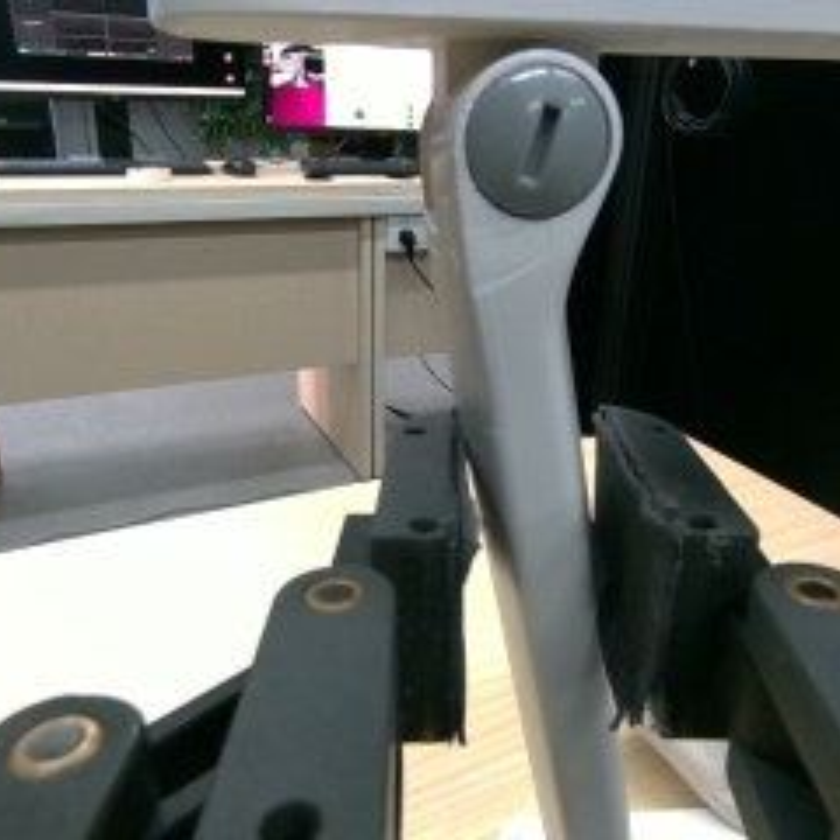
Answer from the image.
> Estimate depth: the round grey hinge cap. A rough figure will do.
0.07m
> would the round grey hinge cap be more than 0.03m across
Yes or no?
no
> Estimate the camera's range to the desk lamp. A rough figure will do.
0.08m
